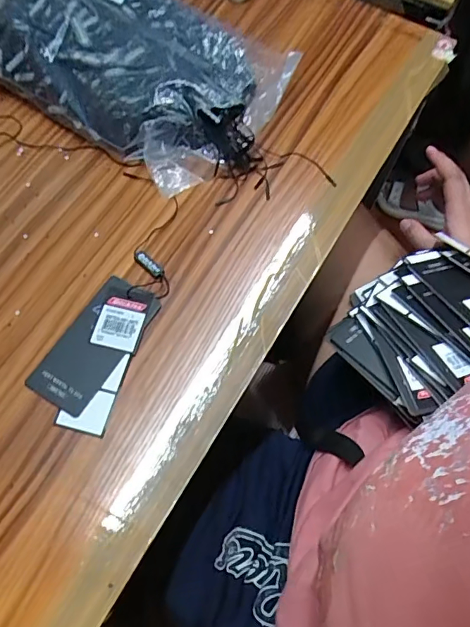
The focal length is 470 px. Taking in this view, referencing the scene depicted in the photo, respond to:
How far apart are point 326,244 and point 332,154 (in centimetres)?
10.1

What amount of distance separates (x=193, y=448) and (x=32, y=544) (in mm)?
120

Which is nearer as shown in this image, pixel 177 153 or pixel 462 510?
pixel 462 510

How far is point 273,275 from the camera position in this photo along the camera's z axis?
0.389m

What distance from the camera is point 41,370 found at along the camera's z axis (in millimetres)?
342

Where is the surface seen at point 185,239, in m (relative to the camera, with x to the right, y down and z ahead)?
(-0.042, -0.062, 0.400)

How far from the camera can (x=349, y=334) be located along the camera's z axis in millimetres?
417

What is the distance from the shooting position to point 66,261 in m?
0.383

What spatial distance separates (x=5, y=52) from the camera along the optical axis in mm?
436

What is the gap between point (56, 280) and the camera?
1.233ft

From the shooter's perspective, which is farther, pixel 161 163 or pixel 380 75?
pixel 380 75

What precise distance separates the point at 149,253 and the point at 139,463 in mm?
172

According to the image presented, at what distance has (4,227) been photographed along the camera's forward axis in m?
0.395

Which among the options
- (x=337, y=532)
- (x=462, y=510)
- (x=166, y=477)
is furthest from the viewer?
(x=166, y=477)

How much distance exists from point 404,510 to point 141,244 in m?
0.285

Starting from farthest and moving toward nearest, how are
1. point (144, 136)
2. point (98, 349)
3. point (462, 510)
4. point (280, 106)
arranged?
1. point (280, 106)
2. point (144, 136)
3. point (98, 349)
4. point (462, 510)

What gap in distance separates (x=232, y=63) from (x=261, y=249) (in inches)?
7.14

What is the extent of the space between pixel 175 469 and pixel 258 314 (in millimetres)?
133

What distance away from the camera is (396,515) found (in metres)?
0.202

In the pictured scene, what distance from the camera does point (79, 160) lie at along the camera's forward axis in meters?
0.426

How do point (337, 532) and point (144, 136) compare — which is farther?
point (144, 136)

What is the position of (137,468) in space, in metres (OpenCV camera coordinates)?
(-0.068, 0.108, 0.315)

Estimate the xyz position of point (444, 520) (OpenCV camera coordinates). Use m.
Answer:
(0.083, 0.083, 0.182)
